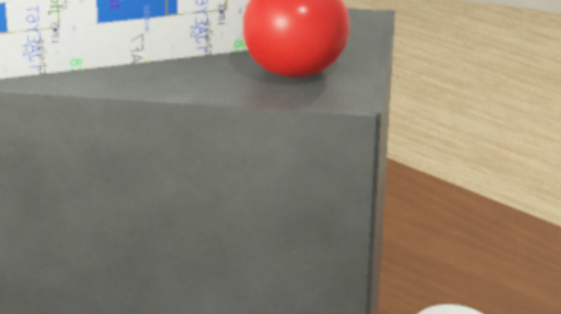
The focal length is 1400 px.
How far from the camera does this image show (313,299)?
0.898 meters

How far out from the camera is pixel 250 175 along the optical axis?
0.864 m

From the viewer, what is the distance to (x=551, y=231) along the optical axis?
1441 millimetres

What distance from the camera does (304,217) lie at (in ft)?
2.862

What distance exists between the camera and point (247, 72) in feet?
2.928

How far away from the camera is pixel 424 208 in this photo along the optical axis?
4.854 ft

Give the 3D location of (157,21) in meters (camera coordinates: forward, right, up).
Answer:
(0.894, -0.079, 0.087)

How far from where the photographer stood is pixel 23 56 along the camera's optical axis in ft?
2.869

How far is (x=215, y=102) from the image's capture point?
0.850 m

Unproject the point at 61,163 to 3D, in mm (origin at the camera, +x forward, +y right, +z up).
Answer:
(876, -138, -4)

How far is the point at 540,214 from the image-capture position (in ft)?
8.949

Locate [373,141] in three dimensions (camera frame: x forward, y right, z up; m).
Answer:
(0.843, 0.056, 0.009)
